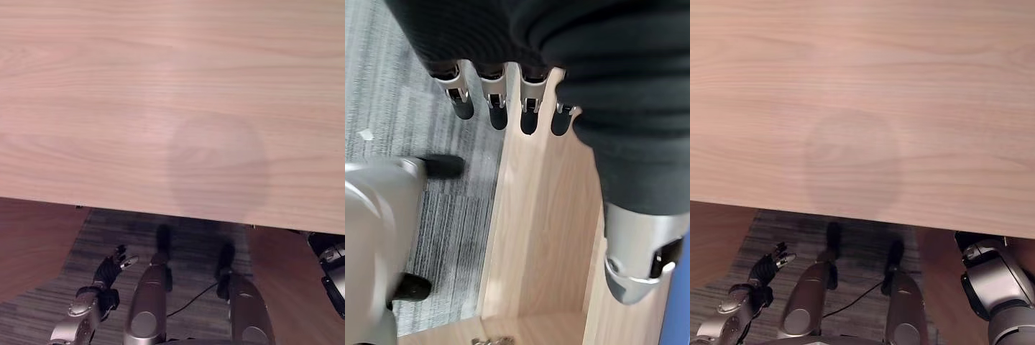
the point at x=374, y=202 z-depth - 21 centimetres.
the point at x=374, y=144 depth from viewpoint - 53 centimetres.
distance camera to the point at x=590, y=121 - 6 centimetres.
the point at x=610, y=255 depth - 8 centimetres.
